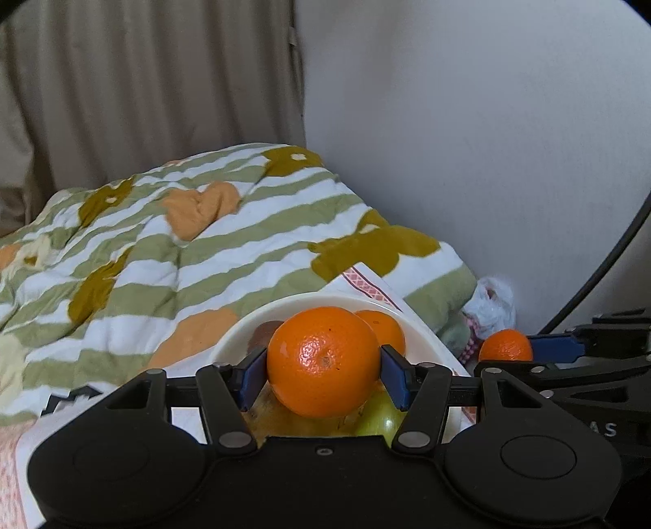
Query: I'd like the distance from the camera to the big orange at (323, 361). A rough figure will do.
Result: 13cm
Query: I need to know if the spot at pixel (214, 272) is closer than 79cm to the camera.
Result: yes
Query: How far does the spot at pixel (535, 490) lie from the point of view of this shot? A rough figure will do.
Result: 4cm
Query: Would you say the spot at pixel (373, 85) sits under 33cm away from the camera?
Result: no
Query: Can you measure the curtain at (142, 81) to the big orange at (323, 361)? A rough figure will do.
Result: 122cm
